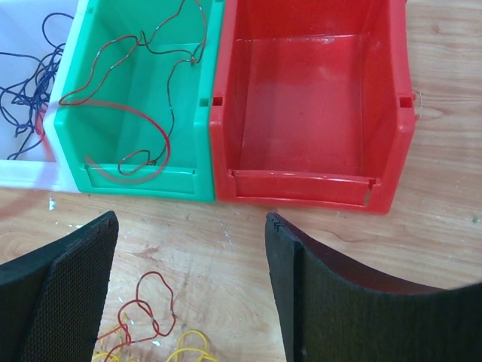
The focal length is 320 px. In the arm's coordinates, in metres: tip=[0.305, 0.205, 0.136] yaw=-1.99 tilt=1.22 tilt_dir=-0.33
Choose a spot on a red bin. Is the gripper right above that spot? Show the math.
Red bin: pixel (312, 118)
Where the gripper would land: (234, 254)
Gap right in the picture ~ 0.072 m
Gap up in the picture ~ 0.111 m
Picture right, in the arm's axes = (cos(yaw), sin(yaw)) = (cos(-1.99), sin(-1.99)) = (-0.407, -0.913)
Picture up, in the arm's axes = (-sin(yaw), cos(yaw)) = (0.913, -0.407)
Move = gap right * picture right + gap up * picture up = 0.072 * (-0.407, -0.913) + 0.111 * (0.913, -0.407) = (0.072, -0.111) m
New position = tip + move = (0.305, 0.205) + (0.072, -0.111) = (0.377, 0.094) m
Length of the move = sqrt(0.072**2 + (-0.111)**2) = 0.132 m
Lined up (within 0.02 m)? 0.132 >= 0.02, so no
